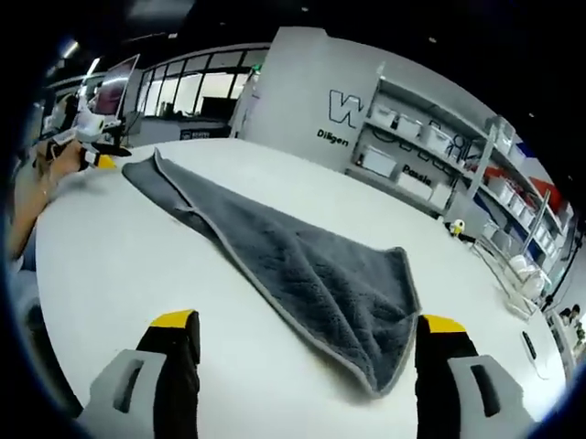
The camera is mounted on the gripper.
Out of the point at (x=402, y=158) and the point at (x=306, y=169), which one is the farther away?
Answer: The point at (x=402, y=158)
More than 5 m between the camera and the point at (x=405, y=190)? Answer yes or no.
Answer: No
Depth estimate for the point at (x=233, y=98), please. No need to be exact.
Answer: 3.0 m
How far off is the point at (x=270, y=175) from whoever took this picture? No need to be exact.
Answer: 0.6 m
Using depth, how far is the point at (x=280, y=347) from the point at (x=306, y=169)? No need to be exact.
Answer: 0.8 m
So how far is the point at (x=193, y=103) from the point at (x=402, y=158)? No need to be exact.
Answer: 4.6 m
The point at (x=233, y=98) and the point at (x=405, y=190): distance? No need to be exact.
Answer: 3.5 m
